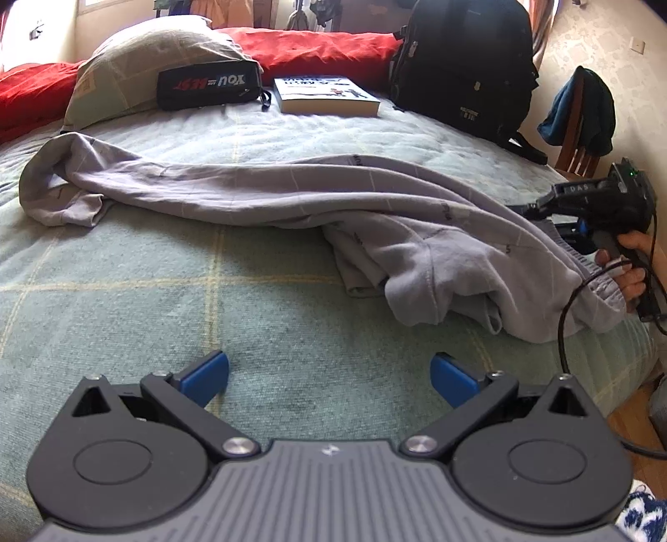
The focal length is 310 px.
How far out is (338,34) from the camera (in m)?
0.806

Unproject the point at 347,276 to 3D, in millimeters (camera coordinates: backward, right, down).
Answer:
(-198, 11, -3)

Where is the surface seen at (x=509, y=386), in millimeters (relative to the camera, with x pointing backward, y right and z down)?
(-78, 54, 32)

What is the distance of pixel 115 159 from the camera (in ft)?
0.832

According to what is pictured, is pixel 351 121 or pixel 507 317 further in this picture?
pixel 351 121

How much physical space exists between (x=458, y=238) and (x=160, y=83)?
59.5 cm

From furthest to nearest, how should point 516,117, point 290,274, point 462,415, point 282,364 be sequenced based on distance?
point 516,117 → point 290,274 → point 282,364 → point 462,415

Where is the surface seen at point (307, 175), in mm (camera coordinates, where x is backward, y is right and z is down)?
(-226, -17, -80)

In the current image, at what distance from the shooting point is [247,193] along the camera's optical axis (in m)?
0.236

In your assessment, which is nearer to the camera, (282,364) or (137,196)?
(282,364)

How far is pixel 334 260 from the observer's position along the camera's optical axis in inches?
8.31

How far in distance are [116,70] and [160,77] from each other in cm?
12.9

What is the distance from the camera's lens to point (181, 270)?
184 millimetres

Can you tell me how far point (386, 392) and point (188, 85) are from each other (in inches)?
23.91

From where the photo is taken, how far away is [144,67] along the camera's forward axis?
430mm

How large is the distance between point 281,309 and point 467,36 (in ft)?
2.393

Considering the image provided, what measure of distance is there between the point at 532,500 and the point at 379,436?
0.102m

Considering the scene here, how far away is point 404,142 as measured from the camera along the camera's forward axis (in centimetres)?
41.3

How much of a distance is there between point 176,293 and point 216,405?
7.6 centimetres

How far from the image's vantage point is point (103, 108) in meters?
0.419

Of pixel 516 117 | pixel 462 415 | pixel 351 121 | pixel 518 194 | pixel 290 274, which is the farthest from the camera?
pixel 516 117

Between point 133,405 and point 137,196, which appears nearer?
point 133,405

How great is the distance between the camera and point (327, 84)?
0.595 m
